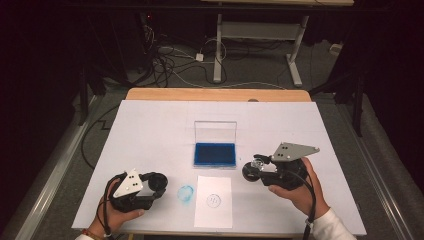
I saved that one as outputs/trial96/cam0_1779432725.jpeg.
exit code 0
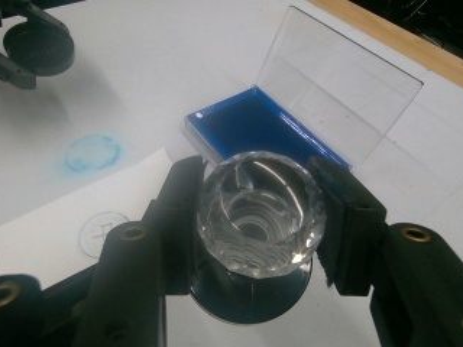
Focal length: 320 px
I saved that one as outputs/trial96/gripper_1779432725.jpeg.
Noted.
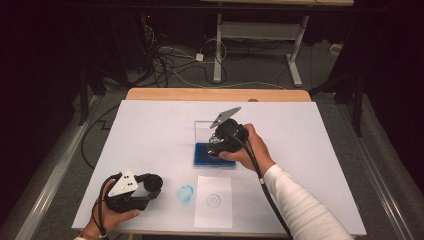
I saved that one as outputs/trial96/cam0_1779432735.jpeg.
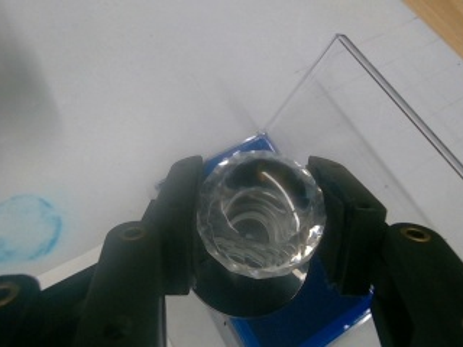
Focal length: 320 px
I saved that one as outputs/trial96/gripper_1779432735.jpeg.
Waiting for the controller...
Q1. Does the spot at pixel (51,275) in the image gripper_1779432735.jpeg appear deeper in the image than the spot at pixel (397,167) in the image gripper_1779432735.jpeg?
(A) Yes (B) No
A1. B

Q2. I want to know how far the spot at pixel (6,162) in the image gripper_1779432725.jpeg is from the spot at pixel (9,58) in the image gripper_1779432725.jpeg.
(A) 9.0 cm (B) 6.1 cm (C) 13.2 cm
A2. A

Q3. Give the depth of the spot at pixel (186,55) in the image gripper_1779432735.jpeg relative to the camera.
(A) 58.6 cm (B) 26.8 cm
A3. B

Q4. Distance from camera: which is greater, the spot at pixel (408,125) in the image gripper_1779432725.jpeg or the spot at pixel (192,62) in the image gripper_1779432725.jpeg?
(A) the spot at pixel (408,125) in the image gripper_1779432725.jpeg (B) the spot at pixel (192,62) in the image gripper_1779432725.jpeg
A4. B

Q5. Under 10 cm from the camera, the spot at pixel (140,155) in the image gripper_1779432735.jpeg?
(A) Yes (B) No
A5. B

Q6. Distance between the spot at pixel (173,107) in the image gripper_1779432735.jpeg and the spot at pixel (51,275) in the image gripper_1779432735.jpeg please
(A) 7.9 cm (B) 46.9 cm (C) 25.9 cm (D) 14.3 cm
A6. D

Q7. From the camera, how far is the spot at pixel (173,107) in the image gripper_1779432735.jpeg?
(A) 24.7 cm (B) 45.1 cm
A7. A

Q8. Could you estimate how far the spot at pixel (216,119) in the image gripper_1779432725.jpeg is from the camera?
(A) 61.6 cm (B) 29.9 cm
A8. B

